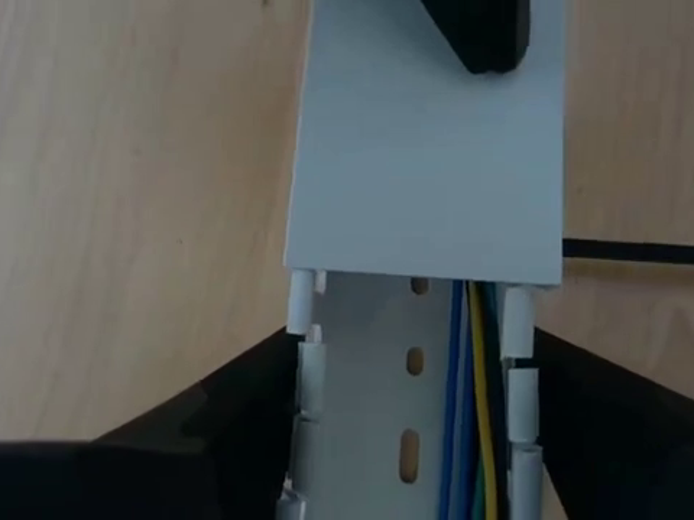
What is the direct line distance between the point at 644,345 and the point at 213,351 in centimeters? Round it. Just the number. 12
Can you tell if the point at 103,226 is closer to the camera than the point at 534,256? Nope.
Is the point at 466,455 less than 5 cm away from where the picture was taken? Nope.
Is the point at 581,478 out past 4.9 cm from the camera? Yep.
How far back from the lens is the point at 213,351 in centimeters? Round it. Just the number. 15
What's the distance to the point at 644,345 from the camera position in centimeters? Round it. Just the number. 12
